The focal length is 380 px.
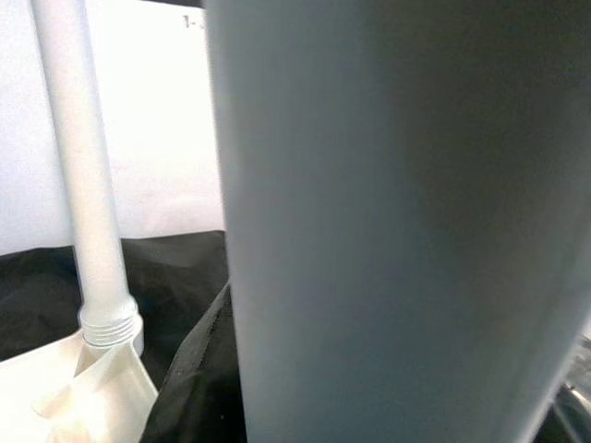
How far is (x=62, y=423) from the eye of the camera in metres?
0.31

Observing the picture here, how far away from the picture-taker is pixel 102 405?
0.33 meters

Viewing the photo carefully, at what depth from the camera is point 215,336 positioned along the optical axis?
6.9 cm

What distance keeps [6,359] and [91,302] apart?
0.09 meters

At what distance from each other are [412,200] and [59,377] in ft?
1.34

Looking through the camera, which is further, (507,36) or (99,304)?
(99,304)

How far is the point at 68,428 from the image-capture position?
310 mm

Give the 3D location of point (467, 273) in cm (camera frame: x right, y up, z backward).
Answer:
(2.2, -0.7, -5.0)

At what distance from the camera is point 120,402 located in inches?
13.17

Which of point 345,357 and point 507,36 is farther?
point 345,357

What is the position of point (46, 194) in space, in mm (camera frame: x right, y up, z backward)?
(-303, 30, -444)

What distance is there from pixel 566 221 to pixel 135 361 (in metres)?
0.40

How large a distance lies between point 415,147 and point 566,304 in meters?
0.03

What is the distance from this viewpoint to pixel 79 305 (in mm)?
413

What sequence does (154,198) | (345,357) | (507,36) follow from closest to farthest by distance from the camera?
(507,36) → (345,357) → (154,198)

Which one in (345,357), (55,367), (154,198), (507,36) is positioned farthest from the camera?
(154,198)

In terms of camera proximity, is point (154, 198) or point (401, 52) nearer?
point (401, 52)

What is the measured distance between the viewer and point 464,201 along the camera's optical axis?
46 mm

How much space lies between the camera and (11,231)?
43.6 centimetres

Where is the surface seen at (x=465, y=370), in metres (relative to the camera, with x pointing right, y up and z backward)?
(0.024, -0.022, -0.056)

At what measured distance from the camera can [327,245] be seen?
0.172ft

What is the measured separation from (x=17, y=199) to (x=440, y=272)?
20.20 inches
